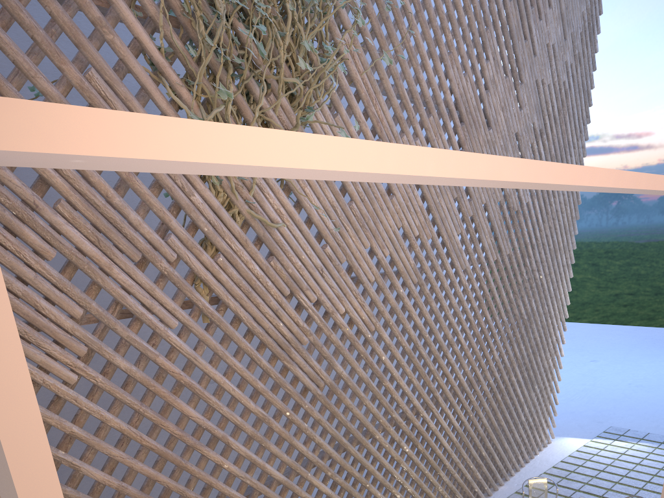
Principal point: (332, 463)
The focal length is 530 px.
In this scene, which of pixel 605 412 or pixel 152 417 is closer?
pixel 152 417

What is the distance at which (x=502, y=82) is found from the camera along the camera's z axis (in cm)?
294

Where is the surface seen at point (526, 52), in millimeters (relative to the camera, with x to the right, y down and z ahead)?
(1121, -2362, 3068)

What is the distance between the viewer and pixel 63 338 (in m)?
1.40

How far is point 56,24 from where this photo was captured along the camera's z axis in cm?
130

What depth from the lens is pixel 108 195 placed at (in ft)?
4.65

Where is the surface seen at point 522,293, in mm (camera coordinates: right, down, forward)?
(1346, -1203, 3774)

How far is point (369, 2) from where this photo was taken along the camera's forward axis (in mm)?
2017

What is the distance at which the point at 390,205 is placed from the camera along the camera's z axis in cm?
237

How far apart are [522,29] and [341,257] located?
6.88ft

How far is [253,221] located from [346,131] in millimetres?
616

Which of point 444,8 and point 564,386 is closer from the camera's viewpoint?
point 444,8

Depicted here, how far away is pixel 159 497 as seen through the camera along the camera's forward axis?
5.98 ft

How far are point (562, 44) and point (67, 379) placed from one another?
12.7 feet

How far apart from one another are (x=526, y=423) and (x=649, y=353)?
17.6ft

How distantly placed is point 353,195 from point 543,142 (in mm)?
2161

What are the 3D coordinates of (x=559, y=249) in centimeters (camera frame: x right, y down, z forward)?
(180, -169, 420)

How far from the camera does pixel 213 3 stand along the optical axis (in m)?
1.62

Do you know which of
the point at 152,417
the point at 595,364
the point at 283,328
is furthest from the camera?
the point at 595,364

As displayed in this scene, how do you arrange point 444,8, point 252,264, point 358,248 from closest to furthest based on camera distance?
point 252,264 < point 358,248 < point 444,8

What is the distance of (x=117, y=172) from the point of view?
1437 millimetres

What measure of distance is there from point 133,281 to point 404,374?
1.65 metres

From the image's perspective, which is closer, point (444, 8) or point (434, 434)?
point (434, 434)
